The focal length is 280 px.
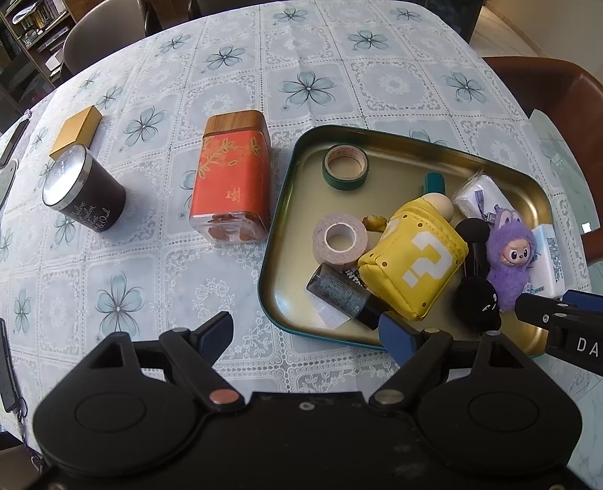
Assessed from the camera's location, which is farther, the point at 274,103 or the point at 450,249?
the point at 274,103

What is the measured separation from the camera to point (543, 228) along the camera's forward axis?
8.10 inches

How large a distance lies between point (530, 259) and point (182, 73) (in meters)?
0.551

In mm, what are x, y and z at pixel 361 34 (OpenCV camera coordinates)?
(94, -375, 383)

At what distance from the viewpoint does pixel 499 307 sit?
0.220m

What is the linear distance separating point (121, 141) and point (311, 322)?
0.376m

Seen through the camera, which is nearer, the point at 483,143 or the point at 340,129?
the point at 340,129

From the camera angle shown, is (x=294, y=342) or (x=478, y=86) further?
(x=478, y=86)

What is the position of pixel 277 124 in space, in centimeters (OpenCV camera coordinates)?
(-3.7, -15.1, 31.8)

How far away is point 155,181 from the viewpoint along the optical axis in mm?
305

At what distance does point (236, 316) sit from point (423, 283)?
0.546 ft

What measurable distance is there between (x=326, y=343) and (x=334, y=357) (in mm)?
14

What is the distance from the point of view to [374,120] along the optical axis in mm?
314

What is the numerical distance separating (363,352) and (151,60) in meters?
0.620

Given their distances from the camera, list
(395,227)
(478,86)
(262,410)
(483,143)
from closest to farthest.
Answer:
1. (262,410)
2. (395,227)
3. (483,143)
4. (478,86)

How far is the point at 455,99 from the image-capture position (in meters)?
0.325

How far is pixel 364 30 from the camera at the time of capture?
389 mm

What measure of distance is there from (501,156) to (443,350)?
336 millimetres

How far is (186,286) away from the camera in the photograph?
0.860 feet

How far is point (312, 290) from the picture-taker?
0.762 feet

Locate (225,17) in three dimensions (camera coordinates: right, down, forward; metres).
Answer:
(-0.181, -0.505, 0.440)

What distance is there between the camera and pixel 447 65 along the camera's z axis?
35.3 cm

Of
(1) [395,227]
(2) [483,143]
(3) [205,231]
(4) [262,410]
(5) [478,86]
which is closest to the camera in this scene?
(4) [262,410]
